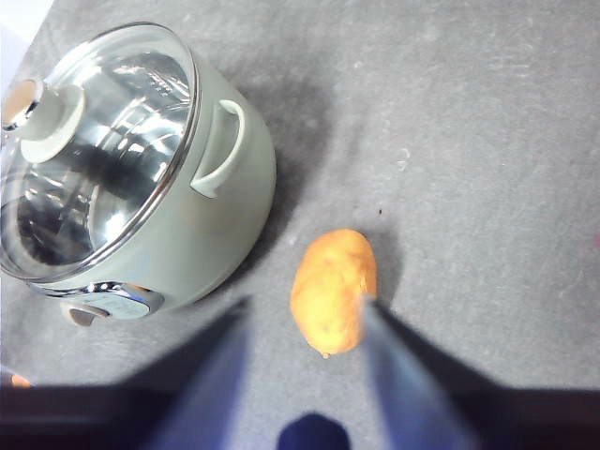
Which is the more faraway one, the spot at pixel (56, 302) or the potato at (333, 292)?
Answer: The spot at pixel (56, 302).
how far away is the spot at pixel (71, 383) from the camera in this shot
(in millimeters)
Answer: 457 mm.
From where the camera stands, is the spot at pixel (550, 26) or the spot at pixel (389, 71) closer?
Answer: The spot at pixel (550, 26).
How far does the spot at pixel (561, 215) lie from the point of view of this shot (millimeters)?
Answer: 303 mm.
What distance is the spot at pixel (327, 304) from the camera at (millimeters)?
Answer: 289 mm.
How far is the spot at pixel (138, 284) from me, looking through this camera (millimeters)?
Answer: 330 mm.
